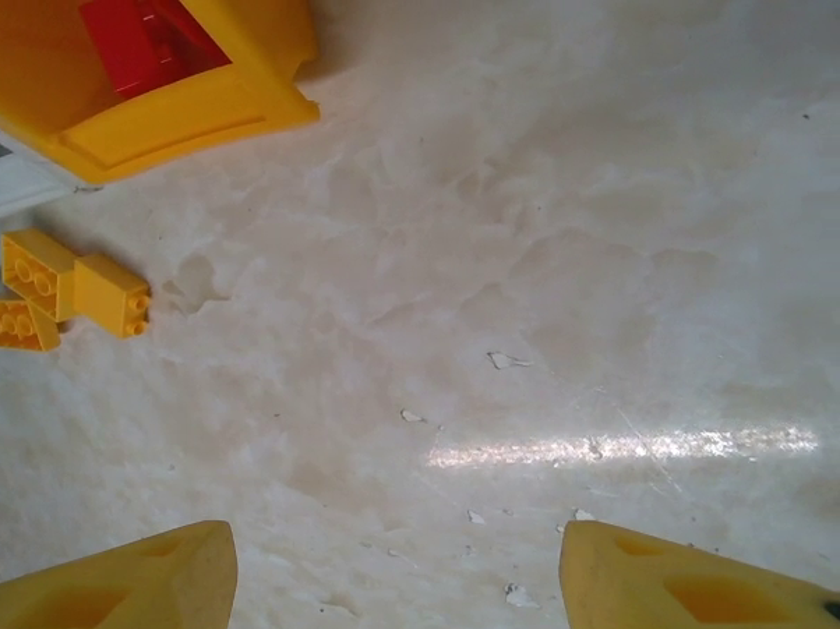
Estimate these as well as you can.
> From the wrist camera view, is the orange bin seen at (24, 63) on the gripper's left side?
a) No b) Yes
b)
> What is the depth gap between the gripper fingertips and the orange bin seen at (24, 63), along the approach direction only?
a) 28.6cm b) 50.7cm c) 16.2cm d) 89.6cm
c)
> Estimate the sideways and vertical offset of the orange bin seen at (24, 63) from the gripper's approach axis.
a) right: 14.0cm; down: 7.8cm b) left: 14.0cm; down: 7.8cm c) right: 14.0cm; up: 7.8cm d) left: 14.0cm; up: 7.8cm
d)
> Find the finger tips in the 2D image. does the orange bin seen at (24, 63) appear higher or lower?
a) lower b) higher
b)
